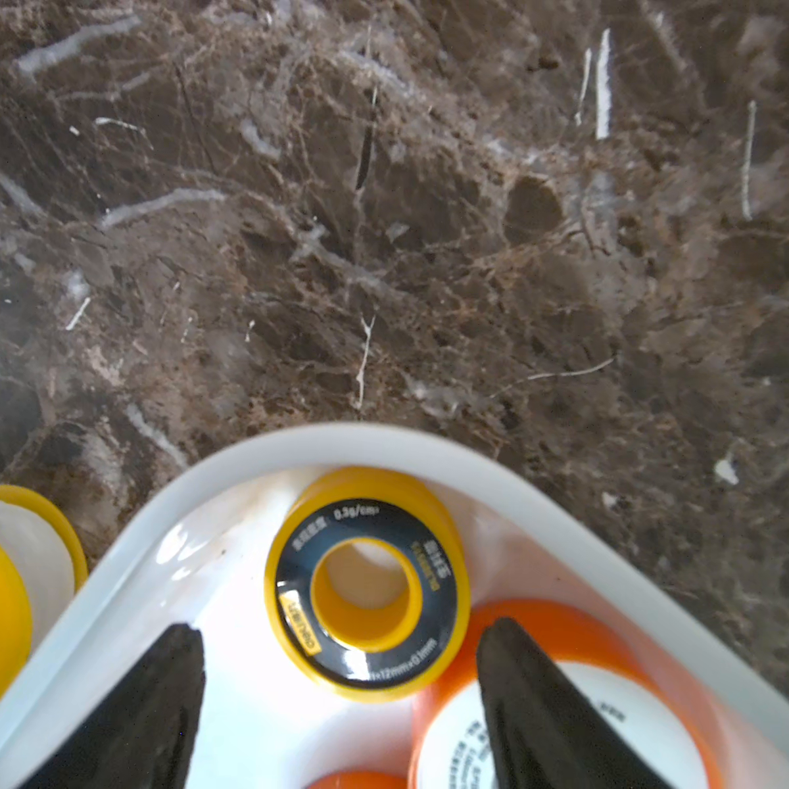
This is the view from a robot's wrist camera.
fingertip plane to the black-ringed yellow spool at (375, 650): 0.013 metres
the black-ringed yellow spool at (375, 650) alignment move from the gripper's centerline: right by 0.008 metres; down by 0.021 metres
jaws-to-orange-rimmed roll at (594, 659) translation: right by 0.059 metres; down by 0.010 metres; forward by 0.004 metres
